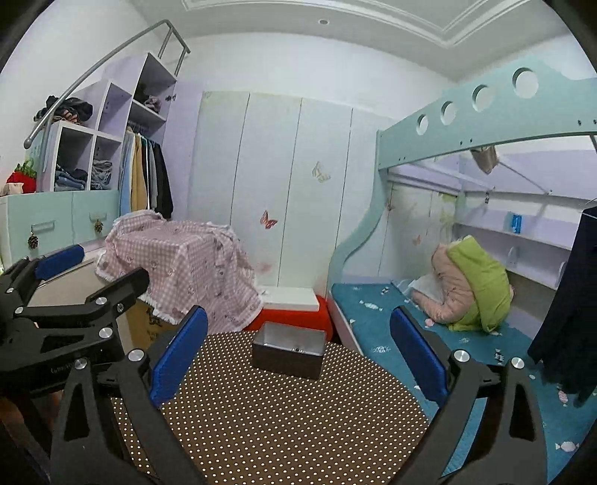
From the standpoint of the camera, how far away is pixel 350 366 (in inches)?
17.90

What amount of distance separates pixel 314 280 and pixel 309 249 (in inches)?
9.93

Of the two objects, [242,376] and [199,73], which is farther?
[199,73]

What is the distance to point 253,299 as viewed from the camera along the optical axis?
4.670 feet

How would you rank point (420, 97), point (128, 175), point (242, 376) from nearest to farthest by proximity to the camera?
point (242, 376) < point (128, 175) < point (420, 97)

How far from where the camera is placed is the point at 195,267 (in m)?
0.990

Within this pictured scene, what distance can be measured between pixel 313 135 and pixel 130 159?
1.245 metres

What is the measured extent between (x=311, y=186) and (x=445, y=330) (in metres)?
1.321

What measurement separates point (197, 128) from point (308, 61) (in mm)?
1036

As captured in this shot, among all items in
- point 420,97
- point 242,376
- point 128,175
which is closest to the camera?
point 242,376

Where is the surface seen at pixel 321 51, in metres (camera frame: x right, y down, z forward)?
(0.198, -1.603, 1.424)

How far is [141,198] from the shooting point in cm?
107.9

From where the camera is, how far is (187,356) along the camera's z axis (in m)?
0.089

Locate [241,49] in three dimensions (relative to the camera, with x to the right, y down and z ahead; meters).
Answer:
(-0.467, -1.604, 1.358)

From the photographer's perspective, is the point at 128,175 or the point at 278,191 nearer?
the point at 128,175

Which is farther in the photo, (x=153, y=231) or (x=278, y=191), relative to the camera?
(x=278, y=191)

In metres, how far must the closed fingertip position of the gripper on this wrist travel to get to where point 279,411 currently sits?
0.316

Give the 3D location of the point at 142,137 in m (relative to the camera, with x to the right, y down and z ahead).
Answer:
(-0.965, -0.654, 1.082)

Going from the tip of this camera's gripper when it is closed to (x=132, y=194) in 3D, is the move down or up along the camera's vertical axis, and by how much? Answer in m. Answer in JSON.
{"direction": "up", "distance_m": 0.302}

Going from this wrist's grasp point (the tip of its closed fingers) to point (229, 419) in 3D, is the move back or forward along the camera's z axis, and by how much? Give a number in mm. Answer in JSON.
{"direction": "forward", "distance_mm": 152}

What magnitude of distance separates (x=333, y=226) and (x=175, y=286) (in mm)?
1181

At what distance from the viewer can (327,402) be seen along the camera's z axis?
1.140 feet

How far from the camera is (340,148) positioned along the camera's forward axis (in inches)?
62.76

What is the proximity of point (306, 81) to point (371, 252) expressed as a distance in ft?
4.774

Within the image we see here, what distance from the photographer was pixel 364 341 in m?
1.021

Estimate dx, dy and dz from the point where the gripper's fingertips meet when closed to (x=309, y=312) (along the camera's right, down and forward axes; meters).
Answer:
(0.070, 0.413, 1.312)

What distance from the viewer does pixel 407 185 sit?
1675 millimetres
